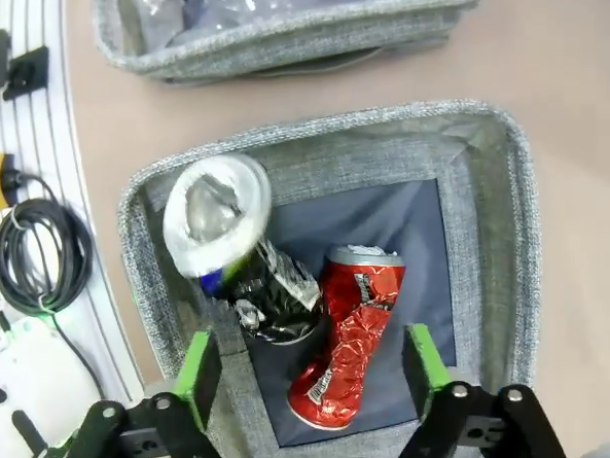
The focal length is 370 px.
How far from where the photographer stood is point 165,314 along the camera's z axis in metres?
0.197

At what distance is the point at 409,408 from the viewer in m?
0.283

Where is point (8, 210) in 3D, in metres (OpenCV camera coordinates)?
(-0.393, -0.029, 0.384)

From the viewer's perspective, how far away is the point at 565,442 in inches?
12.31

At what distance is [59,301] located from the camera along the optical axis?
37.7 cm

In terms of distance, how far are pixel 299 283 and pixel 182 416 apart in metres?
0.121

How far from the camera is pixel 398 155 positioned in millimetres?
245

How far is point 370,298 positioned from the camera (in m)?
0.215

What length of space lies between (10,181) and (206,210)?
15.88 inches

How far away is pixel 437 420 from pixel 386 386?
215 mm

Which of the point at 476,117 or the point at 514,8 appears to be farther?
the point at 514,8

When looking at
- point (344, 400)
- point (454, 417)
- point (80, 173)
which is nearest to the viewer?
point (454, 417)

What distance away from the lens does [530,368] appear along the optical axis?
0.657 feet

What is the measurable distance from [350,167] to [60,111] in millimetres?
373

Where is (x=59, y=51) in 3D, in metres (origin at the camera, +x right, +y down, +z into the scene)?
(-0.311, -0.229, 0.364)

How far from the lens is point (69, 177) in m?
0.392

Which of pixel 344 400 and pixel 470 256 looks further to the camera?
pixel 470 256
